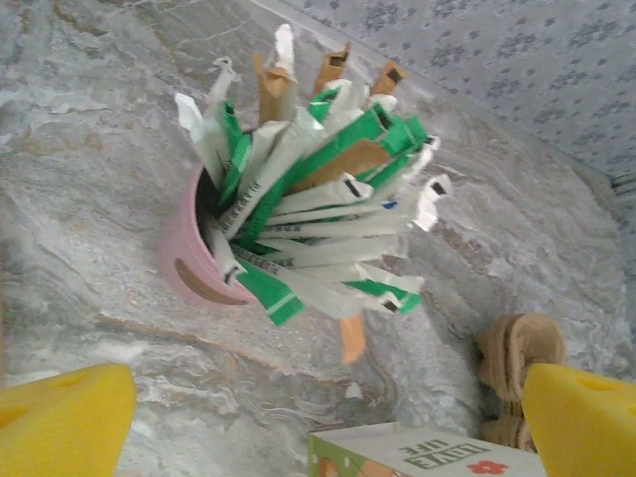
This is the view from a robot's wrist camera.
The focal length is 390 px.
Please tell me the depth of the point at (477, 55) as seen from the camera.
21.1 inches
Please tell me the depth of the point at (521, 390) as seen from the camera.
16.7 inches
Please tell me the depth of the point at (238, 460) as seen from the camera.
13.3 inches
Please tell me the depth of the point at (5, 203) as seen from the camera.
11.7 inches
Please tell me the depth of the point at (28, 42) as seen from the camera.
12.8 inches
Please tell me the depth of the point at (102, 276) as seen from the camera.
12.5 inches
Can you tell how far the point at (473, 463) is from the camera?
10.9 inches
